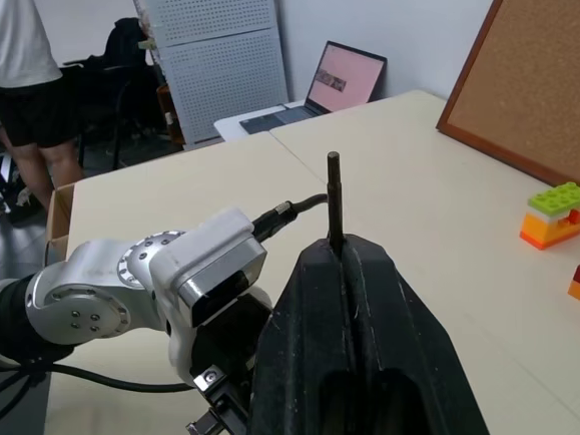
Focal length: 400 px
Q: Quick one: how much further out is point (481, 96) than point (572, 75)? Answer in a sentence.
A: The additional distance from the camera to point (481, 96), beyond point (572, 75), is 4.7 in.
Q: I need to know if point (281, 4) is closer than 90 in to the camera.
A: Yes.
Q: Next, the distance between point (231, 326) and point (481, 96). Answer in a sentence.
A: Between point (231, 326) and point (481, 96), the distance is 23.3 in.
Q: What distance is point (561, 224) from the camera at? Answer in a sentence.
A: From the viewpoint of this photo, point (561, 224) is 16.5 in away.
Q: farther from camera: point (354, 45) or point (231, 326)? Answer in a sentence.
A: Of point (354, 45) and point (231, 326), the one farther from the camera is point (354, 45).
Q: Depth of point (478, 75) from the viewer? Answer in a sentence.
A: The distance from the camera to point (478, 75) is 24.7 in.
